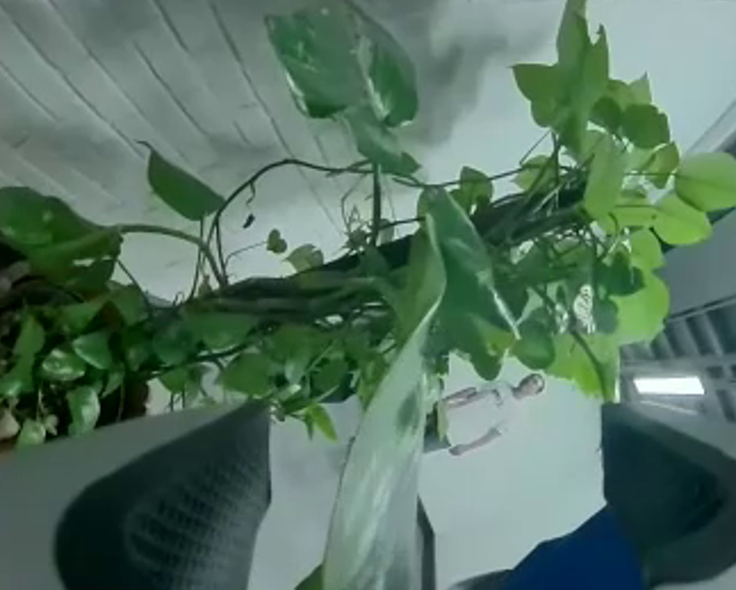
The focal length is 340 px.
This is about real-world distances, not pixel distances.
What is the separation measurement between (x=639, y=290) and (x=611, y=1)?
0.61m

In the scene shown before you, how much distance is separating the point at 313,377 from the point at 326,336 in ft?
0.25

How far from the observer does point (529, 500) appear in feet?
11.63

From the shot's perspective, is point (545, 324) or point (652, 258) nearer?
point (545, 324)

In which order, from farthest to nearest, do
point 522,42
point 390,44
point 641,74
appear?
point 641,74
point 522,42
point 390,44

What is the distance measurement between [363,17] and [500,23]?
400 mm

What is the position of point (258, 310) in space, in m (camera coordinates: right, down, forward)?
(-0.170, 0.026, 0.546)

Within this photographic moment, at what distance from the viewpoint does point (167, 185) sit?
531mm

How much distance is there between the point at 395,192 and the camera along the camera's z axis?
101.0cm

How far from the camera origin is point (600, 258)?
0.52m

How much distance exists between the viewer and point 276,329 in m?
0.57

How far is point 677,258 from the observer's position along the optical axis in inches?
84.14

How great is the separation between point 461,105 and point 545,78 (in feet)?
0.86

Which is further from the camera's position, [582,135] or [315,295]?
[315,295]

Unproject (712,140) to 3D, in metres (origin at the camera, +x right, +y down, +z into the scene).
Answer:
(1.733, -0.753, 1.087)

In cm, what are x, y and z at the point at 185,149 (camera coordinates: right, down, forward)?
(-38.7, -28.5, 65.6)

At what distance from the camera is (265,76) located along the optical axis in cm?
53.7

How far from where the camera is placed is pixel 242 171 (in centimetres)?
77.1

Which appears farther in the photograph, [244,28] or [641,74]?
[641,74]

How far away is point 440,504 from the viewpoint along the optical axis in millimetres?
3698

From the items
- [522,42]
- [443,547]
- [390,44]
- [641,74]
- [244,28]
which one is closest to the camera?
[390,44]

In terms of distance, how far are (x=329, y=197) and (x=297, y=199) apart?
0.295 ft

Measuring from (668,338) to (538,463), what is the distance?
2.12 metres
